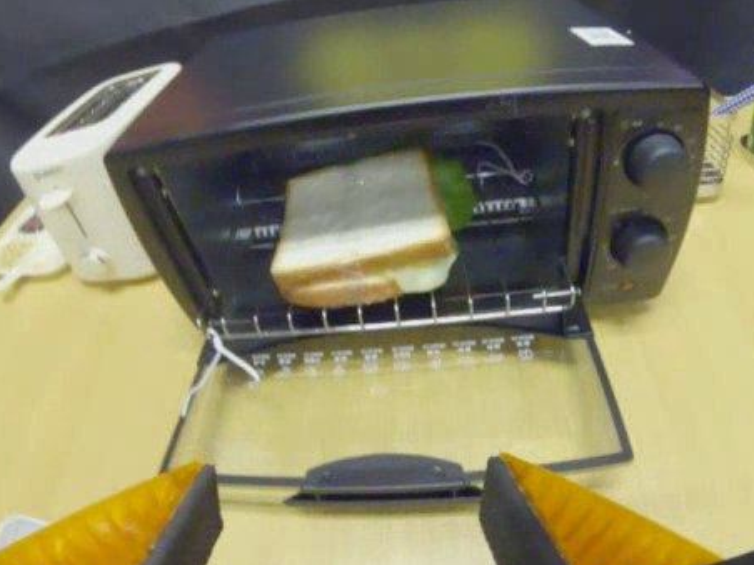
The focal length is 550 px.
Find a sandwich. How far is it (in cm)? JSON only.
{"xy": [361, 230], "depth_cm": 29.2}
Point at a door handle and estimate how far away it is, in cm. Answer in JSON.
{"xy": [384, 474], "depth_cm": 27.4}
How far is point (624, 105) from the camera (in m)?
0.233
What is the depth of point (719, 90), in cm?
63.6
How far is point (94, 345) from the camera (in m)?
0.409
